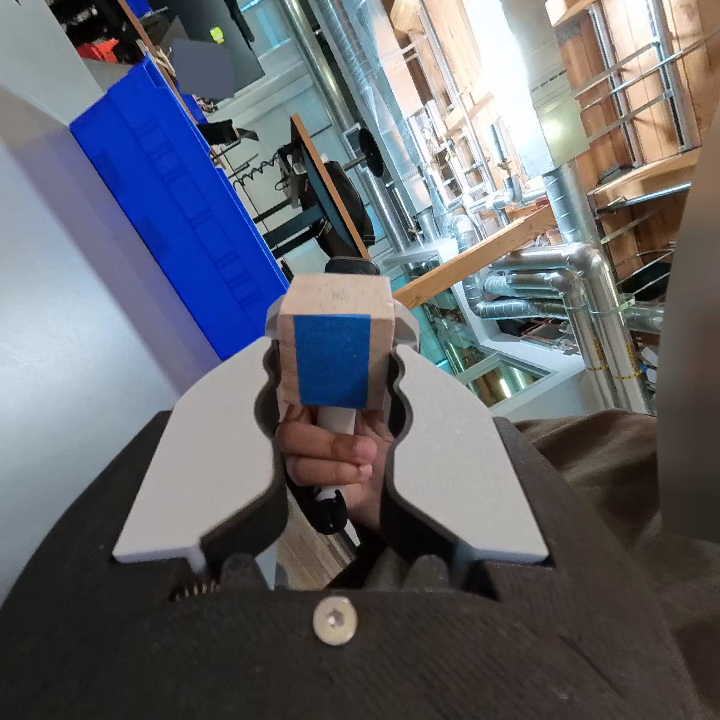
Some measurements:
Prompt: Report the point-to-point distance between pixel (530, 268) and pixel (619, 44).
1: 0.9 m
2: 2.5 m
3: 4.0 m
4: 1.5 m
Response: 4

Prompt: Which is nearest the camera out of pixel (57, 365) and pixel (604, 325)?
1: pixel (604, 325)
2: pixel (57, 365)
Response: 2

Prompt: what's the real distance pixel (480, 177) to pixel (564, 272)
1: 1.1 m
2: 2.3 m
Response: 2

Prompt: Range to pixel (480, 177)?
1: 1.1 m
2: 4.5 m
3: 0.5 m
4: 2.2 m
Response: 2

